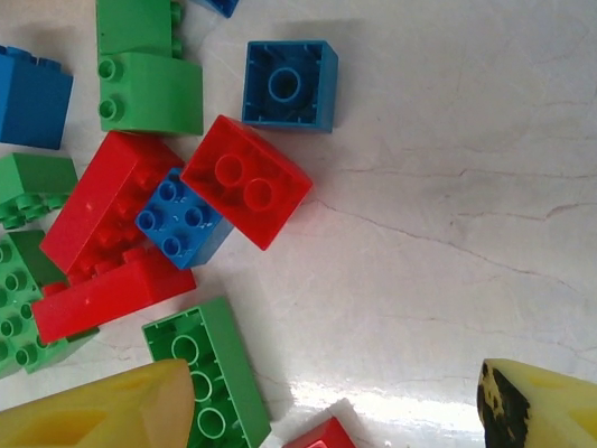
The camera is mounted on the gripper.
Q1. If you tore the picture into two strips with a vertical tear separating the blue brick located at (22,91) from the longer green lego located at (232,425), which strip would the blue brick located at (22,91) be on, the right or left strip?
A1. Left

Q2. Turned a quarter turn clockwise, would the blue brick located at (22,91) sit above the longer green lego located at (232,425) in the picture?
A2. Yes

